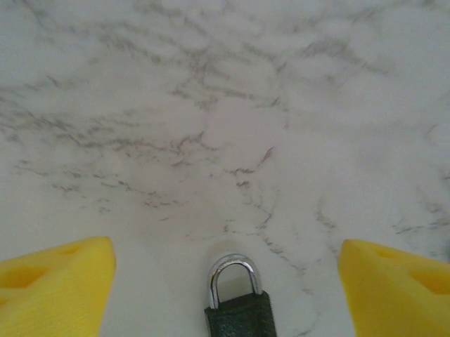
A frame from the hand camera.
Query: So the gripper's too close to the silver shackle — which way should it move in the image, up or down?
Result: up
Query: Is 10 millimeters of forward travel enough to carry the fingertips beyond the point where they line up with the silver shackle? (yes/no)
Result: no
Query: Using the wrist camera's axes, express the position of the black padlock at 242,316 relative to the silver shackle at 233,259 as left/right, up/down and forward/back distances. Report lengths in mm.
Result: 4 millimeters right, 23 millimeters down and 11 millimeters back
